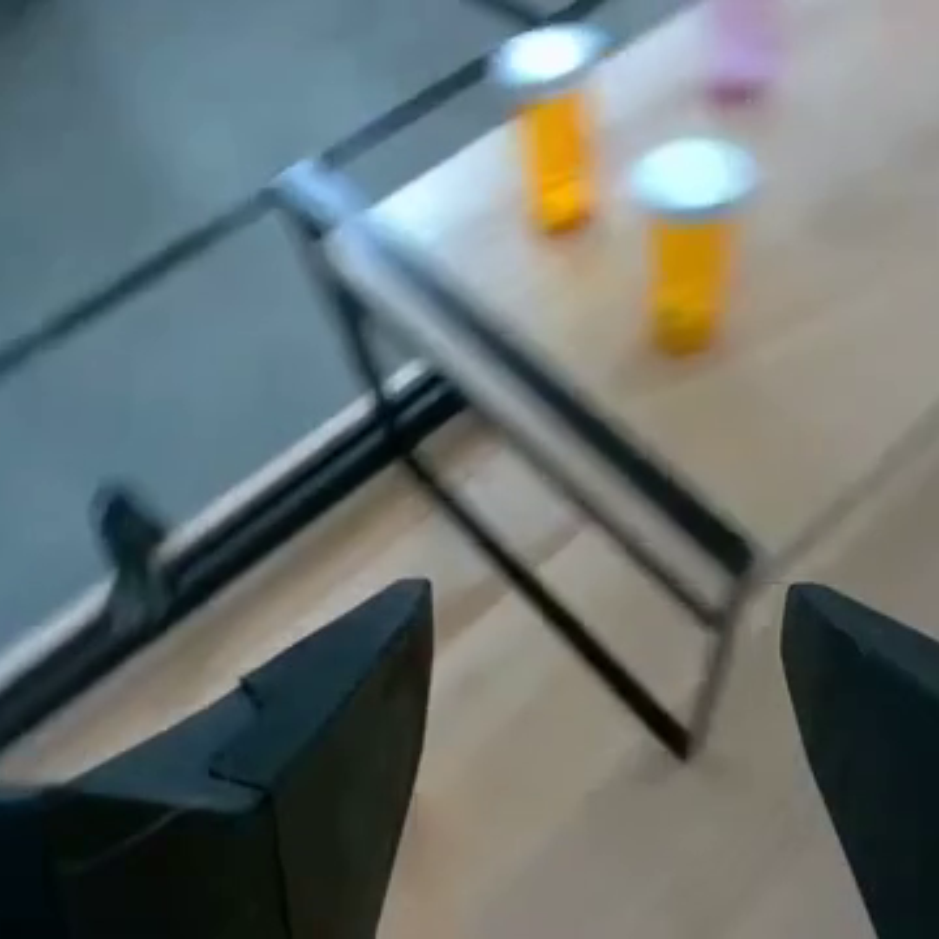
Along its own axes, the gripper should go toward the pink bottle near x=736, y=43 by 5.7cm right and 9.9cm up.
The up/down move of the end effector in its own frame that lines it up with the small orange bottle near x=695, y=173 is 5.5cm up.
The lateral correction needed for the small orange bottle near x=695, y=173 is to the right.
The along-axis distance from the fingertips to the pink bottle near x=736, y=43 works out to 24.4cm.
